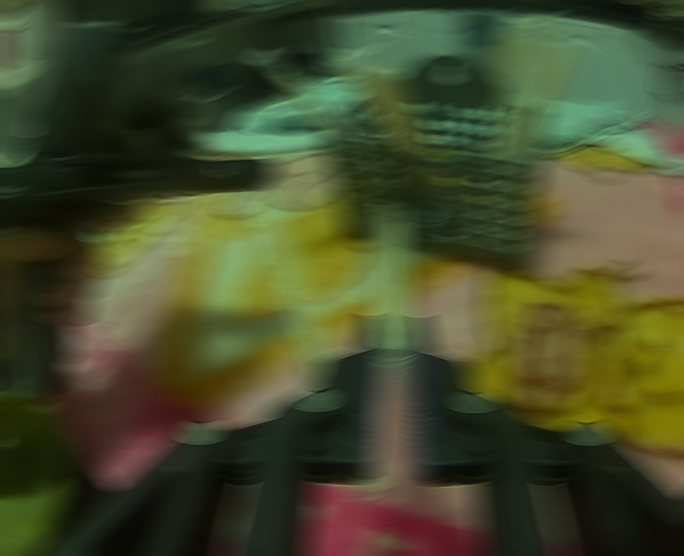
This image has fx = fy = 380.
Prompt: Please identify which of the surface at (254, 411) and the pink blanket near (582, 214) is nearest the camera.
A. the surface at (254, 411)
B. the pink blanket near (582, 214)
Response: A. the surface at (254, 411)

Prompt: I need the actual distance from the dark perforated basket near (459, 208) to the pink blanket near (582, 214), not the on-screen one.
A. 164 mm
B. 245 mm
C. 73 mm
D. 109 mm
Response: A. 164 mm

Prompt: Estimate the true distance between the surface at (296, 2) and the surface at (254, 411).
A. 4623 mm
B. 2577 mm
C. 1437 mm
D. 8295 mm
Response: C. 1437 mm

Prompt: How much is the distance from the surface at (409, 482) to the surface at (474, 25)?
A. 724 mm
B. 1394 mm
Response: B. 1394 mm

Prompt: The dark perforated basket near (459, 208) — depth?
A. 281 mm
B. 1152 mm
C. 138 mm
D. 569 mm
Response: A. 281 mm

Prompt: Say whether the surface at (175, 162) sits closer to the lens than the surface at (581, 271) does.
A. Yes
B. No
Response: A. Yes

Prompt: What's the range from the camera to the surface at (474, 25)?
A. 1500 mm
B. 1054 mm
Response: B. 1054 mm

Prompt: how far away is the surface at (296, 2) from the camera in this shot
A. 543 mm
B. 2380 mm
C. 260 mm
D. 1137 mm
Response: D. 1137 mm

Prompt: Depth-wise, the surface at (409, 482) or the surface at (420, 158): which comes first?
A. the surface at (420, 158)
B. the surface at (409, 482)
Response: B. the surface at (409, 482)

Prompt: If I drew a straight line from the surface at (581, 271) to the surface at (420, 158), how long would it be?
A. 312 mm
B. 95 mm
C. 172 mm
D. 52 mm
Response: C. 172 mm

